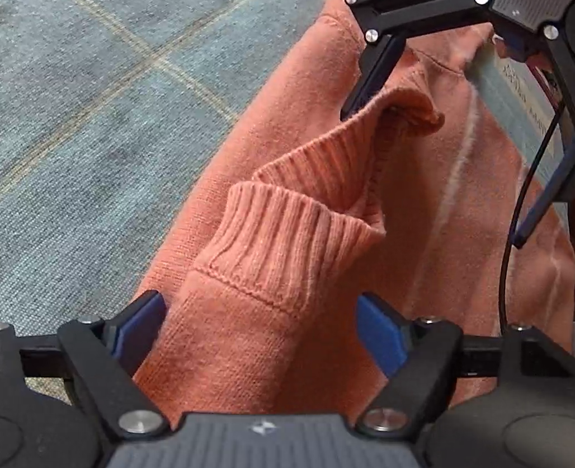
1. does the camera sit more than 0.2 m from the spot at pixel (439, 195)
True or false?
true
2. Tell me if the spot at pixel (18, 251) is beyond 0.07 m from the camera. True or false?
true
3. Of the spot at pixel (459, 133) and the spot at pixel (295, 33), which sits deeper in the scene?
the spot at pixel (459, 133)
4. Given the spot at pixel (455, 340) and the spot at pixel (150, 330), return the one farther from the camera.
the spot at pixel (150, 330)
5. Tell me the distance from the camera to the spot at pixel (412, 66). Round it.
0.28 m
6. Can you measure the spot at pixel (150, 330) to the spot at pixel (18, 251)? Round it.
0.07 m
